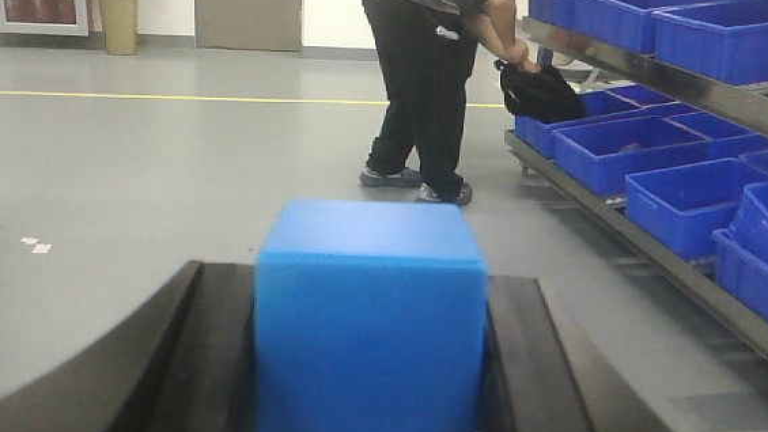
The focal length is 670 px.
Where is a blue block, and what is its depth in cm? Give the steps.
Location: (373, 287)
Opposite edges: (256, 332), (483, 340)
Apparent size = sqrt((483 - 256)^2 + (340 - 332)^2) = 227 px
True size: about 3.3 cm
Depth = focal length * true size / apparent size = 670 * 3.3 / 227 = 9.7 cm
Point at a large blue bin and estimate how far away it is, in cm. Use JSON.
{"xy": [669, 192], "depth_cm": 218.9}
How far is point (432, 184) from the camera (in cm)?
261.7
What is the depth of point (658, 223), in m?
2.008
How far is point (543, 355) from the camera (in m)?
0.092
